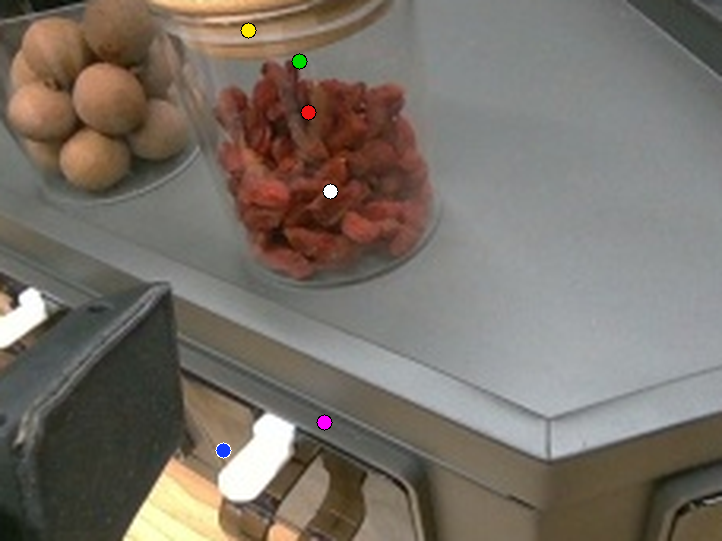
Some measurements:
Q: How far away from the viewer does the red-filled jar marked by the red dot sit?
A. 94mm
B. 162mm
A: B. 162mm
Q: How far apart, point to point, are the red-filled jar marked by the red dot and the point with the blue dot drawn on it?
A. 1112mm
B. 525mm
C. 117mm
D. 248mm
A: C. 117mm
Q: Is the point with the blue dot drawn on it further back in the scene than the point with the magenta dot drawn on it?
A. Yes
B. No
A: A. Yes
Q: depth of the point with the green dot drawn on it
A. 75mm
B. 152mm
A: B. 152mm
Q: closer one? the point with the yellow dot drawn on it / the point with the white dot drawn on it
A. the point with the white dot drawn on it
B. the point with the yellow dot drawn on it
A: B. the point with the yellow dot drawn on it
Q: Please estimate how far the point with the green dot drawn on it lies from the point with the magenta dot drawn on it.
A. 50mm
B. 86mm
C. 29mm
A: B. 86mm
